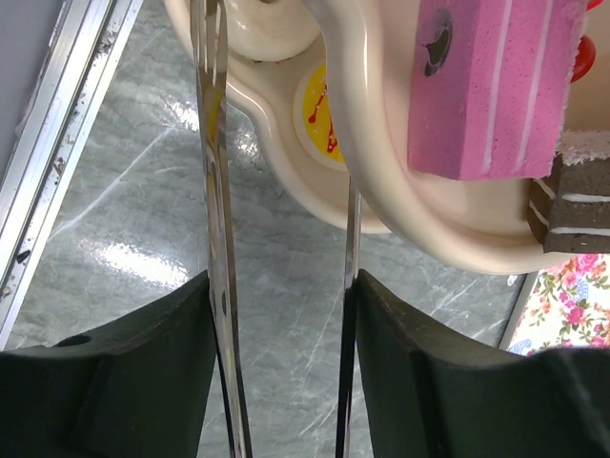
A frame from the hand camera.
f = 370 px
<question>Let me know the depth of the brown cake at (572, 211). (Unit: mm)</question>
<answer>116 mm</answer>
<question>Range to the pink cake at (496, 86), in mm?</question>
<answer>94 mm</answer>
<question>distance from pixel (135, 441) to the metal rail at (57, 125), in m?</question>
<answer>0.204 m</answer>
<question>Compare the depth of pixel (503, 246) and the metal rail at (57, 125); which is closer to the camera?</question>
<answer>pixel (503, 246)</answer>
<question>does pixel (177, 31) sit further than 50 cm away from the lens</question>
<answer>nope</answer>
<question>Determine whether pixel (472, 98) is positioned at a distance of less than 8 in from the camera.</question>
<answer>yep</answer>
